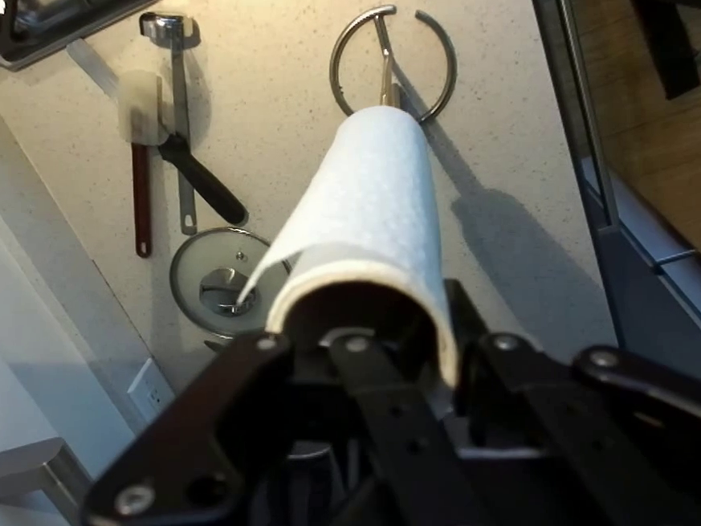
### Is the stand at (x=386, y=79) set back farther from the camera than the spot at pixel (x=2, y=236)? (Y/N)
N

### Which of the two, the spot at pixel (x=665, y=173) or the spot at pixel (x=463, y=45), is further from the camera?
spot at pixel (x=665, y=173)

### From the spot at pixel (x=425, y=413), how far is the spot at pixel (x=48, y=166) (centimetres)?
76.2

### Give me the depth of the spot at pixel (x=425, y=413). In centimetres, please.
9.9

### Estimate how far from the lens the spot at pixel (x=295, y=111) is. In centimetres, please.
68.6

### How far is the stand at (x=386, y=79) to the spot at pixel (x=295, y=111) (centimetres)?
16.0

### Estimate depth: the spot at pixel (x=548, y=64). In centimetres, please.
66.2

